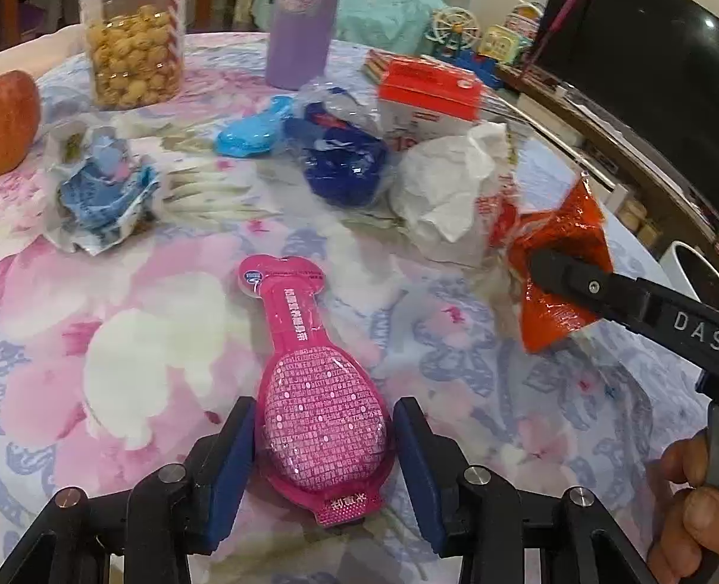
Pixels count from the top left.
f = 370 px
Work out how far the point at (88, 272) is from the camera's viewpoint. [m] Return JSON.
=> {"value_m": 0.128}
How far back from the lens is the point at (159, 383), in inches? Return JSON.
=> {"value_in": 4.4}
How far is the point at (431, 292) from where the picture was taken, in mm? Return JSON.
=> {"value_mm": 166}
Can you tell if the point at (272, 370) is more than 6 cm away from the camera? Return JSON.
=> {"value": true}
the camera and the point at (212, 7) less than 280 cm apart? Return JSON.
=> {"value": true}
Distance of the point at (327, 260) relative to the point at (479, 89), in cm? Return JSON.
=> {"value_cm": 11.4}
